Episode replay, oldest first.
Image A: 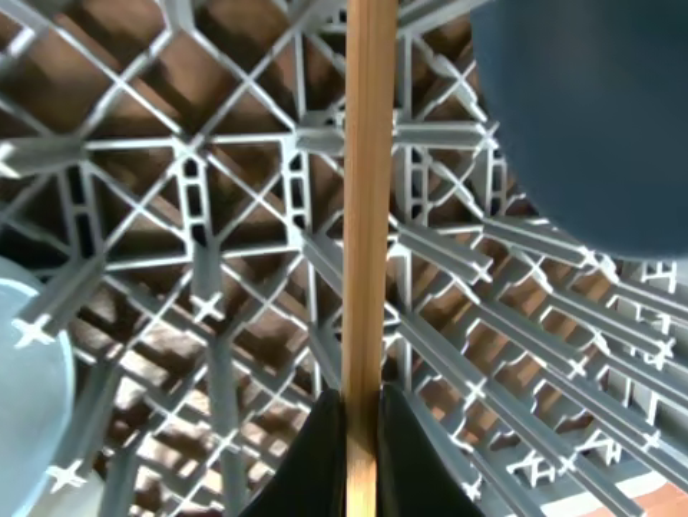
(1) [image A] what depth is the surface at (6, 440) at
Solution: 155 mm
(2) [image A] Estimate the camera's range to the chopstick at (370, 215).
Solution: 82 mm
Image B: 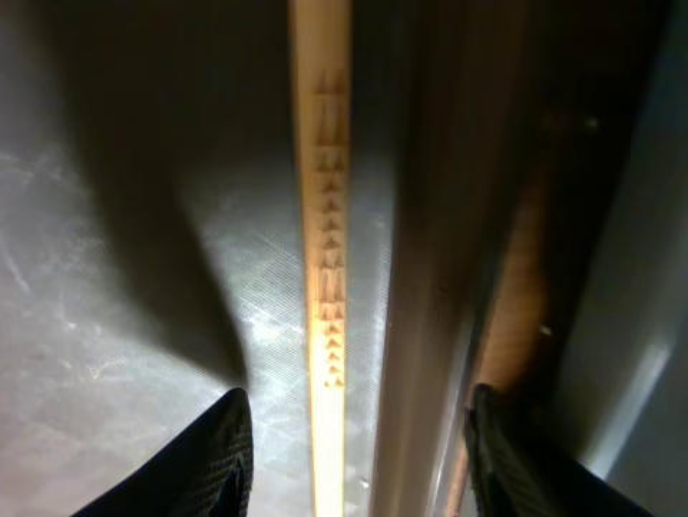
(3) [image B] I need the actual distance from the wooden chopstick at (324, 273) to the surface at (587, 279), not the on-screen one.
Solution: 57 mm
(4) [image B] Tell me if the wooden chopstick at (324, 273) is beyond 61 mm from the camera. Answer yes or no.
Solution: yes
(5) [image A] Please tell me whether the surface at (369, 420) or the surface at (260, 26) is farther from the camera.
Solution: the surface at (260, 26)
